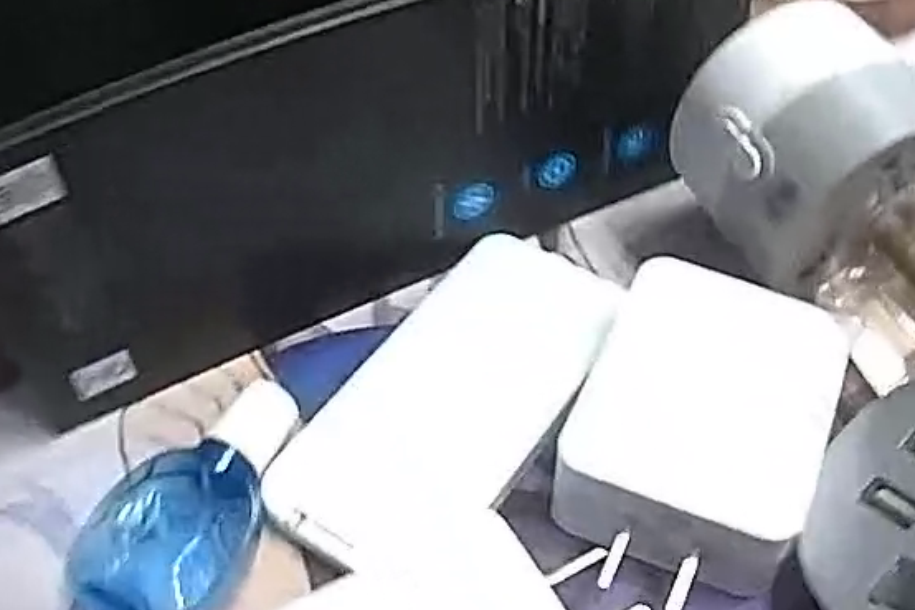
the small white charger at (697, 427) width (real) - 1.8 inches
